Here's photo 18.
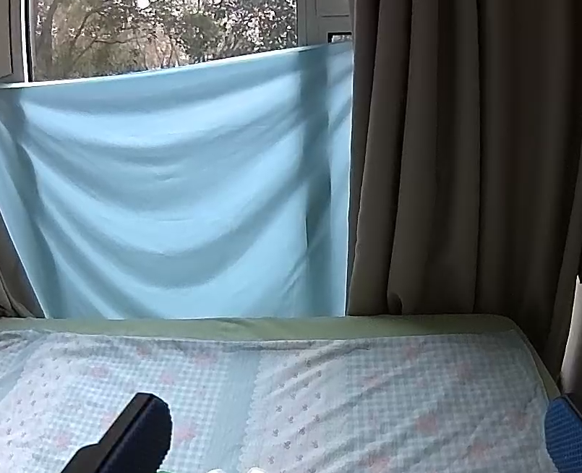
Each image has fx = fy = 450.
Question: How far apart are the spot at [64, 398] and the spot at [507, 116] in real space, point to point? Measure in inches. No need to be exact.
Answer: 44

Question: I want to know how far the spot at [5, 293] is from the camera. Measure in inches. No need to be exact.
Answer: 45

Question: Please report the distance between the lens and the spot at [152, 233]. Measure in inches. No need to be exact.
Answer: 49

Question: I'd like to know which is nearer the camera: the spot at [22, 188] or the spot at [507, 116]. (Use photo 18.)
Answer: spot at [507, 116]

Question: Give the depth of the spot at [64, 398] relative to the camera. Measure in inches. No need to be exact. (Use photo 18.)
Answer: 33

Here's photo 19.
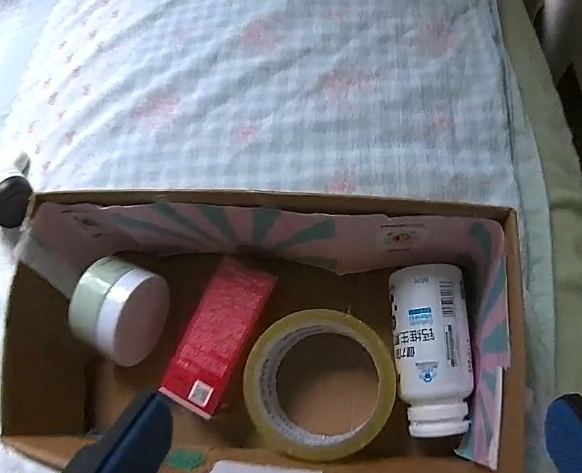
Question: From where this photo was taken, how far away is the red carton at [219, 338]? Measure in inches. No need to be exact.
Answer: 11

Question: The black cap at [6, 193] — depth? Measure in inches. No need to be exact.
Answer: 14

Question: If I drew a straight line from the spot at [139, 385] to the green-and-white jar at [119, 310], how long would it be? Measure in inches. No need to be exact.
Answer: 3

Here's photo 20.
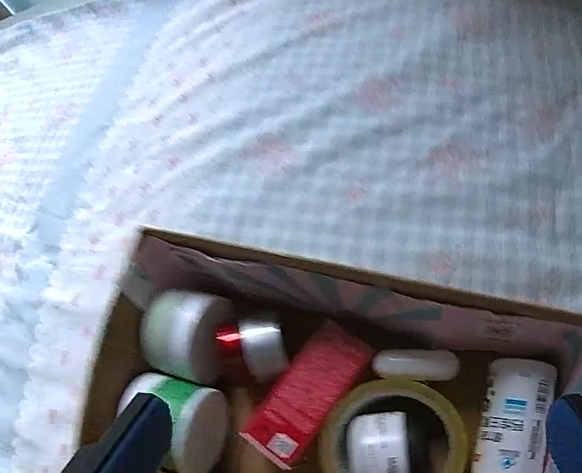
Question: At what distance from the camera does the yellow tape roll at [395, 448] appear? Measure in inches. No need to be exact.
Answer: 9

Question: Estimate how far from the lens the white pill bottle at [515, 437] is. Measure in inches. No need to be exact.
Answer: 9

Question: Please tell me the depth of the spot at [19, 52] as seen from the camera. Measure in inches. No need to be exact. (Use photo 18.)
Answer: 43

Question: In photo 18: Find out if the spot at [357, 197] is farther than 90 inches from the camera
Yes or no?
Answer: no

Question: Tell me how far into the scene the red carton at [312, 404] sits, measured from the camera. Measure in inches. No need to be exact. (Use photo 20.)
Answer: 11

